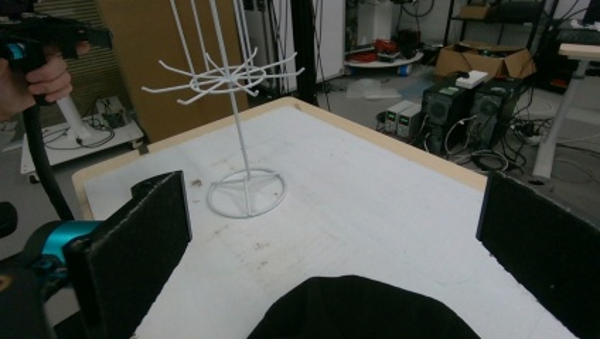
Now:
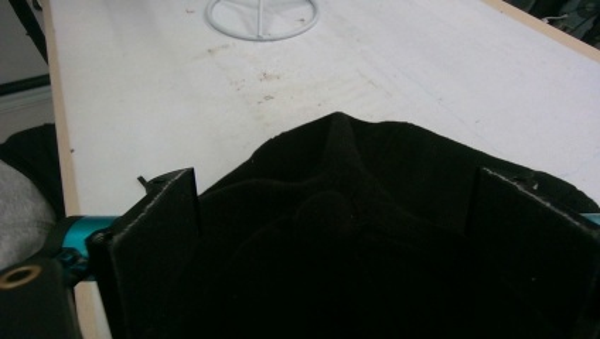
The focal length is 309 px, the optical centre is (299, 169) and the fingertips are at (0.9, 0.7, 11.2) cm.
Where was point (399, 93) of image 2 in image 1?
[351, 241]
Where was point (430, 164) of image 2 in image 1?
[371, 303]
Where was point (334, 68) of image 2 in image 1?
[304, 229]
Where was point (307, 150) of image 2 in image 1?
[298, 308]
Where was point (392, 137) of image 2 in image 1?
[346, 289]
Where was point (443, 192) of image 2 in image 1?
[381, 321]
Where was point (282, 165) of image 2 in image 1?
[285, 322]
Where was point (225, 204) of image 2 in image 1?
out of view
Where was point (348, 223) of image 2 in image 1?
out of view
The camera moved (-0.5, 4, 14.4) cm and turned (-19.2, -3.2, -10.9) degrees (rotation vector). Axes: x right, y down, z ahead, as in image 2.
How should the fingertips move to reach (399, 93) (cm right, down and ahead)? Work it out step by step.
Match in image 1: (351, 241)
Lens distortion: small
Without the rotation = (351, 241) rotated by (19.2, 3.2, 10.9) degrees = (363, 147)
Disparity in y = 147 - 93 = 54 px
Pixels from centre = 147 - 169 = -22 px
Depth = (focal length * move down - pixels from centre * move ahead) / disparity = (309 * 4 - (-22) * 14.4) / 54 = (1236 - (-316.8)) / 54 = 1552.8 / 54 = 28.8 cm
Right of the camera = (x - centre x) * depth / focal length = (399 - 299) * 28.8 / 309 = 9.3 cm
Down from the camera = (y - centre y) * depth / focal length = (93 - 169) * 28.8 / 309 = -7.1 cm
Offset = (right, down, depth) - fingertips = (9.3, -7.1, 28.8) - (0.9, 0.7, 11.2) = (8.4, -7.8, 17.6) cm
If I closed now, would that point be between the fingertips? no
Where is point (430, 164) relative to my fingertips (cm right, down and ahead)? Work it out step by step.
Match in image 1: (371, 303)
Lens distortion: small
Without the rotation = (371, 303) rotated by (19.2, 3.2, 10.9) degrees = (367, 205)
Disparity in x = 367 - 430 = -63 px
Pixels from centre = 367 - 299 = 68 px
Depth = (focal length * move right - pixels from centre * move ahead) / disparity = (309 * (-0.5) - 68 * 14.4) / (-63) = (-154.5 - 979.2) / (-63) = -1133.7 / (-63) = 18.0 cm
Right of the camera = (x - centre x) * depth / focal length = (430 - 299) * 18.0 / 309 = 7.6 cm
Down from the camera = (y - centre y) * depth / focal length = (164 - 169) * 18.0 / 309 = -0.3 cm
Offset = (right, down, depth) - fingertips = (7.6, -0.3, 18.0) - (0.9, 0.7, 11.2) = (6.7, -1.0, 6.8) cm
If I closed now, would that point be between the fingertips? no
